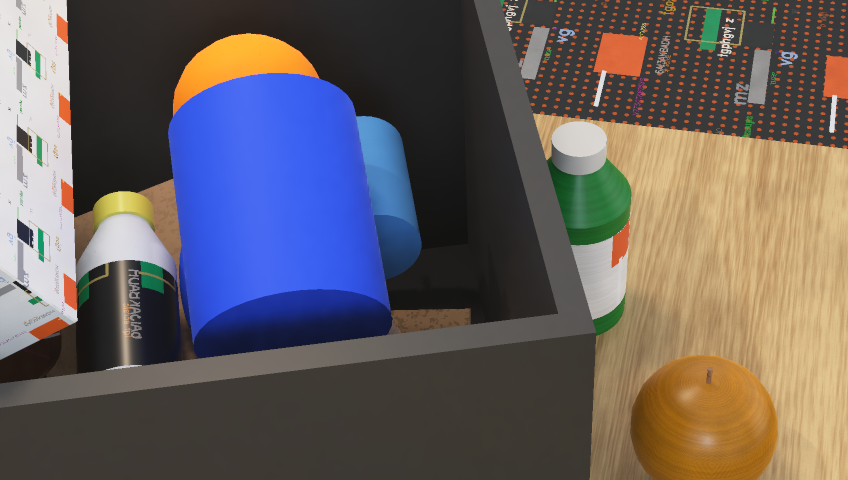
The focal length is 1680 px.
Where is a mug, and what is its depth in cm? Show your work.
Position in the image: (275, 217)
Opposite edges: (179, 222), (370, 198)
Size in pixels = sqrt((370 - 179)^2 + (222 - 198)^2) = 193 px
Physical size: about 8.5 cm
Distance = focal length * physical size / size in pixels = 1680 * 8.5 / 193 = 74.0 cm
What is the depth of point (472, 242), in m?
1.006
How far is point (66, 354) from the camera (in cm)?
82.2
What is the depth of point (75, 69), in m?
0.906
